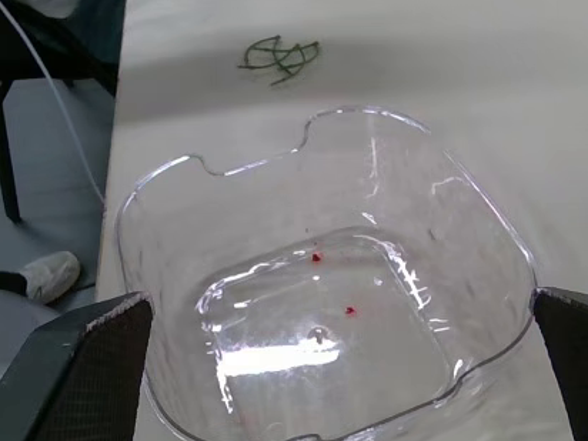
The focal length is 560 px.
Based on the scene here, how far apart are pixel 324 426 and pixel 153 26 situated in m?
0.39

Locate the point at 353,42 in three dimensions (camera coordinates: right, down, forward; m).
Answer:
(0.047, -0.139, 0.448)

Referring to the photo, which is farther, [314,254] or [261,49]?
[261,49]

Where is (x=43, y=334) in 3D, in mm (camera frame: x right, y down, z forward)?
(-33, 15, 72)

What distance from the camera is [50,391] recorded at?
0.204 ft

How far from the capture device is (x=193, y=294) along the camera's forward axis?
30.7cm

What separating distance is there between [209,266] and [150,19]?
287mm

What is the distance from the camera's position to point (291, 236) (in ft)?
1.07

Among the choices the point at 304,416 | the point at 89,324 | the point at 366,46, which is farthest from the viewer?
the point at 366,46

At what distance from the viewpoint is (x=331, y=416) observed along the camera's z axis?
25.4cm

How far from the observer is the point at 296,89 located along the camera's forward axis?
417 mm

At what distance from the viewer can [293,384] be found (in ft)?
0.88

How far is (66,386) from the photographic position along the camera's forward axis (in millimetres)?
64

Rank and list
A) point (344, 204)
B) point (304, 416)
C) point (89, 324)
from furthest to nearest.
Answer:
point (344, 204)
point (304, 416)
point (89, 324)

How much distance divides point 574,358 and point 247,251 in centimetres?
24.5

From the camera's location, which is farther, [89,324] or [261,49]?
[261,49]

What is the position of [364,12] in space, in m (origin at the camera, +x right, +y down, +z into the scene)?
(0.059, -0.172, 0.474)

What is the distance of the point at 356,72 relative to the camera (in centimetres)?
42.3

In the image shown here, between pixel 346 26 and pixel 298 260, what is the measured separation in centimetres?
23.7

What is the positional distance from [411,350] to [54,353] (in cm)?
22.7

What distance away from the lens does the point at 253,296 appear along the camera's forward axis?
0.30 m

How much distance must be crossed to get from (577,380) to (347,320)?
203mm

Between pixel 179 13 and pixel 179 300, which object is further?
pixel 179 13
